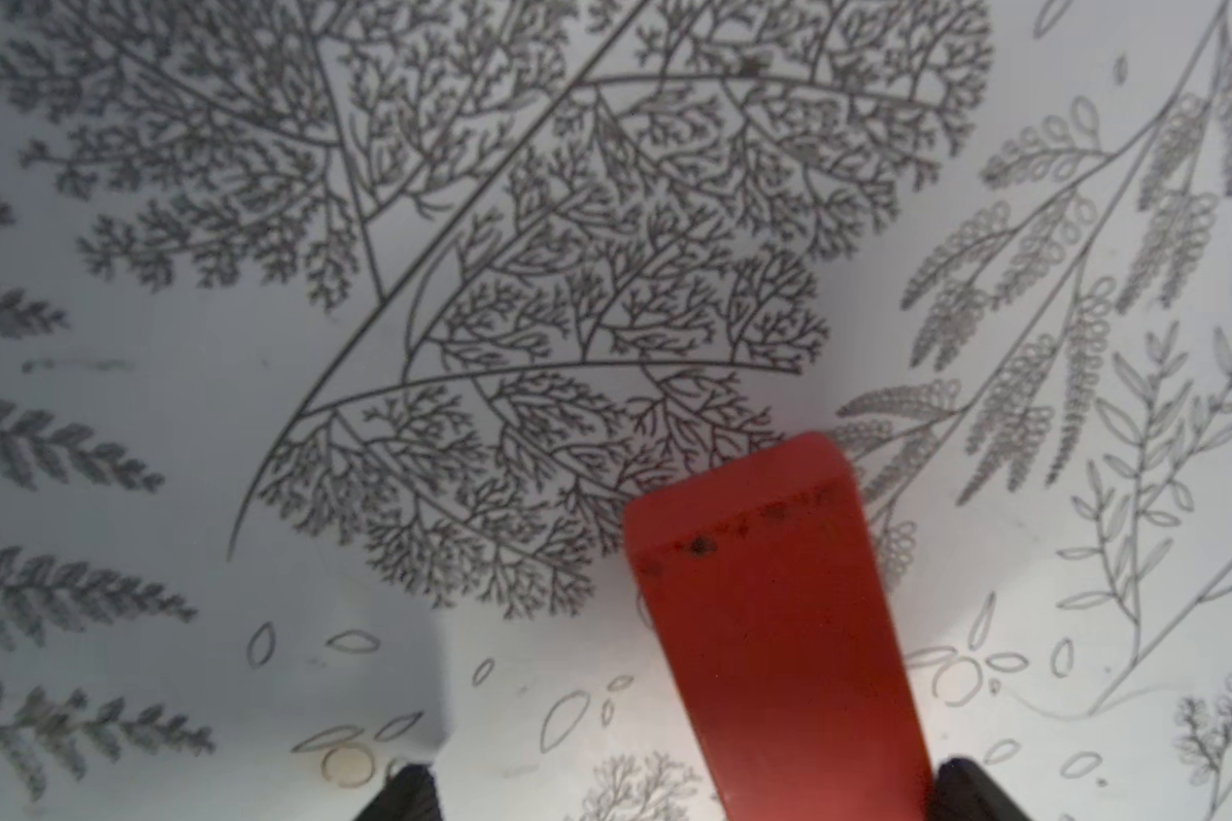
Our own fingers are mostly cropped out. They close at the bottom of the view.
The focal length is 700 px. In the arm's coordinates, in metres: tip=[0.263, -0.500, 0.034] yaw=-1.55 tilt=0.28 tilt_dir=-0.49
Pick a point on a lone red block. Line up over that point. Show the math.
Lone red block: at (783, 673)
Going straight down, the gripper lands at: (667, 728)
Error right in the picture ~ 0.013 m
Error up in the picture ~ 0.019 m
Picture right, in the arm's axes = (cos(yaw), sin(yaw)) = (cos(-1.55), sin(-1.55)) = (0.021, -1.000)
Picture up, in the arm's axes = (-sin(yaw), cos(yaw)) = (1.000, 0.021)
Move = error right * picture right + error up * picture up = 0.013 * (0.021, -1.000) + 0.019 * (1.000, 0.021) = (0.019, -0.013) m
New position = tip + move = (0.263, -0.500) + (0.019, -0.013) = (0.282, -0.513) m
Length of the move = sqrt(0.019**2 + (-0.013)**2) = 0.023 m
Lined up to begin with (within 0.02 m)? 0.023 >= 0.02, so no
